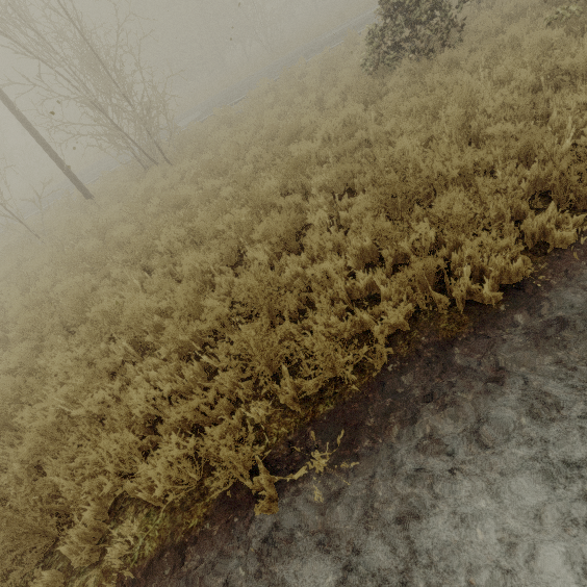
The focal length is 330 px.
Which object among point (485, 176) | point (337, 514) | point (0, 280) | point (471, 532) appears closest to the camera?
point (471, 532)

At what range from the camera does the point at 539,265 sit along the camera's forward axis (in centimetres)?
356

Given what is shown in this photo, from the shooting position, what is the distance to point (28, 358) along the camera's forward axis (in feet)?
20.2

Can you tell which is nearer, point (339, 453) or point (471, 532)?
point (471, 532)

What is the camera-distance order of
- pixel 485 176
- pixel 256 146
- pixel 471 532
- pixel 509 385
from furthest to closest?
pixel 256 146
pixel 485 176
pixel 509 385
pixel 471 532

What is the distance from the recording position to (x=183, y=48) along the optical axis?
32230 mm

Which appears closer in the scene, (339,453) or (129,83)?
(339,453)

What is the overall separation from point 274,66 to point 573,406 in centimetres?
2304

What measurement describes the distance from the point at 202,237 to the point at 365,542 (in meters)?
5.56

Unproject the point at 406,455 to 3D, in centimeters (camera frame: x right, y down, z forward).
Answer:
(93, 134, 284)

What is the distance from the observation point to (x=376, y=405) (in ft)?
10.5

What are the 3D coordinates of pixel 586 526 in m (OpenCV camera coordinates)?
(1.87, 1.49, 2.24)

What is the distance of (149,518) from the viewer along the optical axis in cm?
320

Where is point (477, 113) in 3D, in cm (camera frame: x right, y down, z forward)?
(287, -282, 531)

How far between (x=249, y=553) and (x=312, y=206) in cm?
470

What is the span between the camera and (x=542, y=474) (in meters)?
2.48

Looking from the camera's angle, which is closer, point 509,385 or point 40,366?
point 509,385

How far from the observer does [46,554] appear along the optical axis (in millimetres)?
3349

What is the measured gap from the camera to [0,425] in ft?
15.9

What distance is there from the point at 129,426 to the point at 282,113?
10.9m

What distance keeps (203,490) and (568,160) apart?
16.6 feet

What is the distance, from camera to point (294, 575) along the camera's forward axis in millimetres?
2563
